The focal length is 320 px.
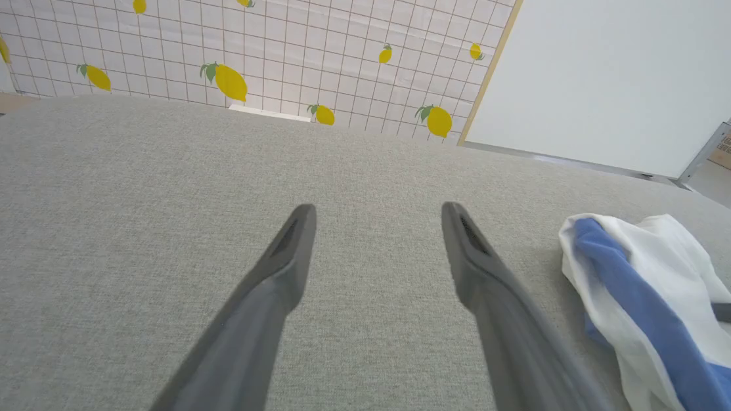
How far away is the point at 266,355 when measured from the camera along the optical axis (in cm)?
7.2

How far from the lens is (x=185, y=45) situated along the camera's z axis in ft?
2.56

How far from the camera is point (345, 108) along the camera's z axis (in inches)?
35.70

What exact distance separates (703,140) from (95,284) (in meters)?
1.91

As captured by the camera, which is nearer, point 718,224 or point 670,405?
point 670,405

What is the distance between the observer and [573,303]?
0.24m

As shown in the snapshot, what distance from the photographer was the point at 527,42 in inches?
38.05

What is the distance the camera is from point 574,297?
24.6 centimetres

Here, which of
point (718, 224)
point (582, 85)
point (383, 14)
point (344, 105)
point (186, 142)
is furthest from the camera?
point (582, 85)

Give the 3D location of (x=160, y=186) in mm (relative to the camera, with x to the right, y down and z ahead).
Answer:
(-165, -16, 255)

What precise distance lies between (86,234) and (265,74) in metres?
0.73

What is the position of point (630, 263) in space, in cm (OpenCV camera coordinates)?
(18.8, 4.1, 22.3)

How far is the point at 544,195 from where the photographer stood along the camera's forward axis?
36.8 cm

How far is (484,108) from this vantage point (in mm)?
1101

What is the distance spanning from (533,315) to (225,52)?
928mm

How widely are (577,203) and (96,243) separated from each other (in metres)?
0.46

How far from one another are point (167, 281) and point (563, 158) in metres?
1.41

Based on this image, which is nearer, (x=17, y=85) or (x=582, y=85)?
(x=17, y=85)

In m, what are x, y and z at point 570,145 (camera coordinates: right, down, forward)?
(0.801, -0.236, 1.223)

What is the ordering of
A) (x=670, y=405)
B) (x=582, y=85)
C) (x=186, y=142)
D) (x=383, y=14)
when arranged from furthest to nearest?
(x=582, y=85), (x=383, y=14), (x=186, y=142), (x=670, y=405)

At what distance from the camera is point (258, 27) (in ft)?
2.50

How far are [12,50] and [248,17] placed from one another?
24.89 inches

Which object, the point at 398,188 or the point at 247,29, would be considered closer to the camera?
the point at 398,188
